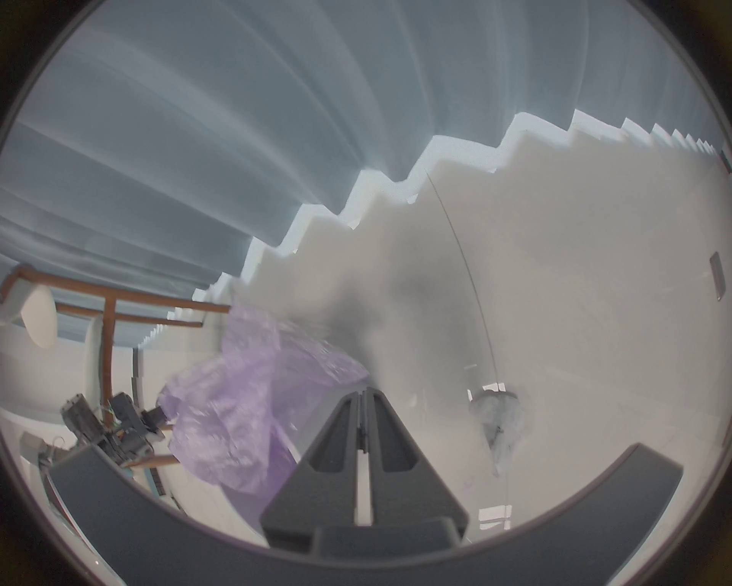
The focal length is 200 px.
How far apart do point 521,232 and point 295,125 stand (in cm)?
38.8

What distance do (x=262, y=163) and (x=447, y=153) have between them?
1.271ft

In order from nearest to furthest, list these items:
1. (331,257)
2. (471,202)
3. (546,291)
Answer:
(546,291), (471,202), (331,257)

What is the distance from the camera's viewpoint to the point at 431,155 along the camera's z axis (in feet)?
1.154

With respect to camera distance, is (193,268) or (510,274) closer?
(510,274)

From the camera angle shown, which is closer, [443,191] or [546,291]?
[546,291]

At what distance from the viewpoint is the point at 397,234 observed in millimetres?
368

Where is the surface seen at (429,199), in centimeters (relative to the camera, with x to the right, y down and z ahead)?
(12.3, -17.9, 34.6)

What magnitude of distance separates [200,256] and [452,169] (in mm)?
636

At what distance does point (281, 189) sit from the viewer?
0.415 metres

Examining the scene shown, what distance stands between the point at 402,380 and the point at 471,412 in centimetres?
12.6

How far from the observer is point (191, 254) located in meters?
0.410

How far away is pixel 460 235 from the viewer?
1.028 ft

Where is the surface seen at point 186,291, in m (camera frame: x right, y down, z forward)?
(-0.720, -0.011, 0.632)

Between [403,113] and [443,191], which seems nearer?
[403,113]

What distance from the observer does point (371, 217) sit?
400 mm

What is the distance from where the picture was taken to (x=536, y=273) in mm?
242

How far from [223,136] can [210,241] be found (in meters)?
0.289

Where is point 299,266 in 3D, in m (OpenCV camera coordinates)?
(-0.163, -0.069, 0.478)

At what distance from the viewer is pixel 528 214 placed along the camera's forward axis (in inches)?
9.94

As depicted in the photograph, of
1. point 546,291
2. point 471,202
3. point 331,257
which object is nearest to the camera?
point 546,291

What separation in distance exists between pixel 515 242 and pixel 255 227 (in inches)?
20.75

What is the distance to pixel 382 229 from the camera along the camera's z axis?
1.260 ft
